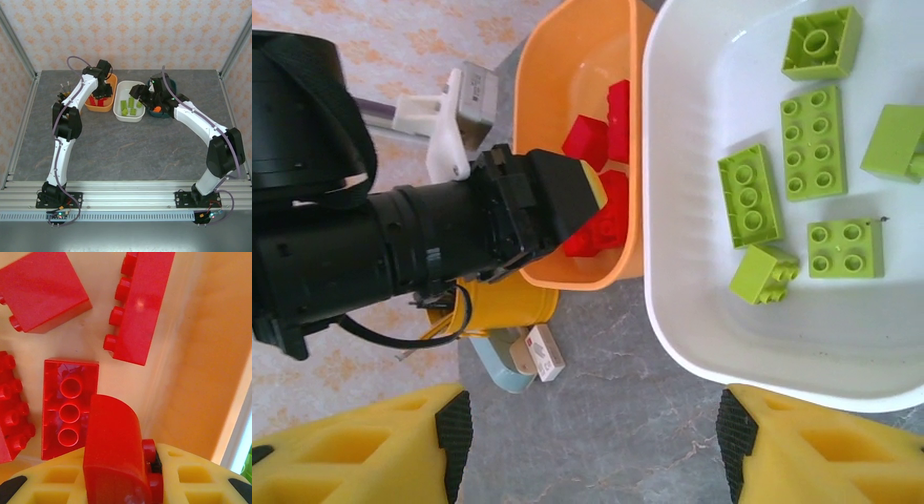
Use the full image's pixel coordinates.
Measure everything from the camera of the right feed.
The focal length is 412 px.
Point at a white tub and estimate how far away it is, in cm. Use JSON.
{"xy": [693, 315], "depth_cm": 27.2}
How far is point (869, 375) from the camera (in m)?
0.188
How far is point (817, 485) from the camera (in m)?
0.055
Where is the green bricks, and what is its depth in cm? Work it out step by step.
Pixel: (814, 142)
Opposite edges: (810, 92), (817, 198)
Apparent size = sqrt((817 - 810)^2 + (198 - 92)^2) = 106 px
Real size: about 6.3 cm
Depth = focal length * real size / apparent size = 412 * 6.3 / 106 = 24.5 cm
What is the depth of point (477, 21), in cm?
49.4
